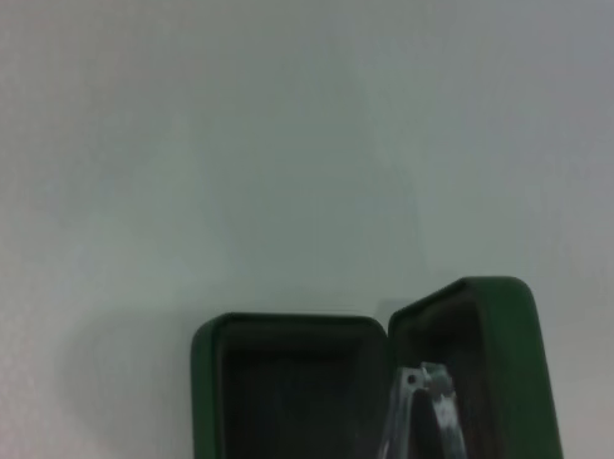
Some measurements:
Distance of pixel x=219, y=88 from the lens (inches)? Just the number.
10.4
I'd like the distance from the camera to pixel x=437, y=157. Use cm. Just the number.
30.8
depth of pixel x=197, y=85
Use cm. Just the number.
26.0
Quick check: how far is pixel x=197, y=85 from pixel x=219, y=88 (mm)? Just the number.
8
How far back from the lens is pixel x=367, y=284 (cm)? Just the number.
27.1
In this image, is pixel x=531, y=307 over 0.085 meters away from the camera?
yes
